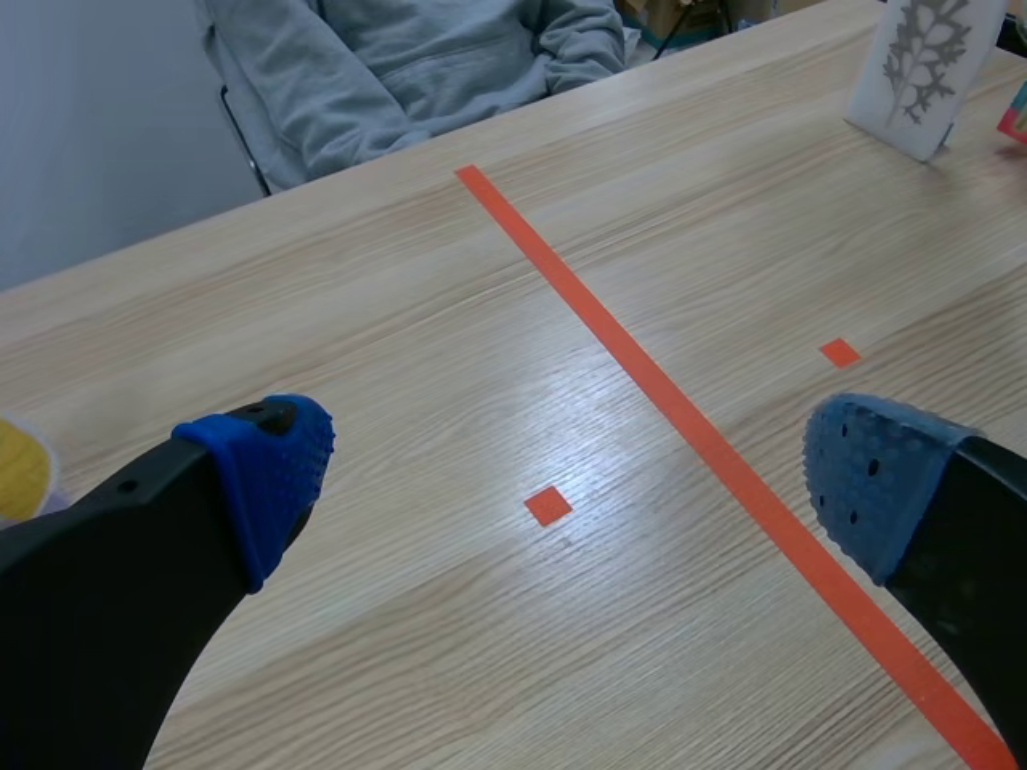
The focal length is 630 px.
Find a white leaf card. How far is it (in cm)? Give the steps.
Location: (929, 66)
Opposite edges: (872, 44), (972, 84)
Span in pixels = sqrt((972 - 872)^2 + (84 - 44)^2) = 108 px
True span ≈ 8.8 cm
Distance = focal length * true span / span in pixels = 630 * 8.8 / 108 = 51.3 cm
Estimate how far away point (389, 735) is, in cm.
28.9
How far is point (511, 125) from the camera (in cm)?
59.7
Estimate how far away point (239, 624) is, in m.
0.325
